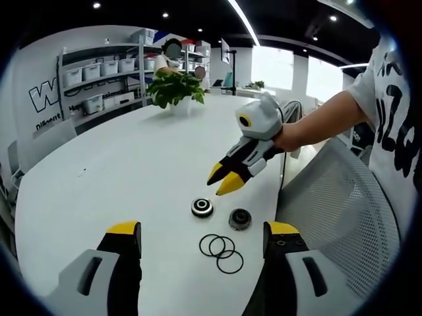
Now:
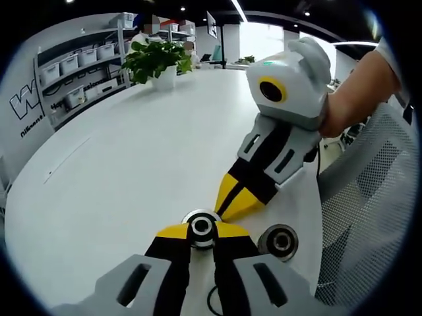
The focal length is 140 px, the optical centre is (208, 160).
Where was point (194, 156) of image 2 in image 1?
[200, 171]
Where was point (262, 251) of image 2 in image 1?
[229, 219]
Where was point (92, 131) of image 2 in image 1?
[122, 143]
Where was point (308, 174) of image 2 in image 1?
[272, 188]
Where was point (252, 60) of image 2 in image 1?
[261, 86]
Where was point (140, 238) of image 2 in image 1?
[166, 211]
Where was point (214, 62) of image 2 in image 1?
[225, 88]
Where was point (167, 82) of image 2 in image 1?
[183, 109]
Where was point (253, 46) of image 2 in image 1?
[264, 70]
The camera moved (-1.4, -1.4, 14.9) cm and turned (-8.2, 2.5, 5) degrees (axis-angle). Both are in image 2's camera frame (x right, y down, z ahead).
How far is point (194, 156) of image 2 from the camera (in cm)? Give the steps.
Same point in image 1: (200, 171)
Lens distortion: small
Without the rotation = (200, 171) rotated by (8.2, -2.5, -5) degrees = (194, 152)
Shift in y = 152 - 156 = -4 px, too small to triangulate
Estimated depth ≈ 23.0 cm
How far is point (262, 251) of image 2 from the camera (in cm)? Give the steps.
Same point in image 1: (229, 219)
Lens distortion: too large to triangulate
Estimated depth ≈ 10.3 cm
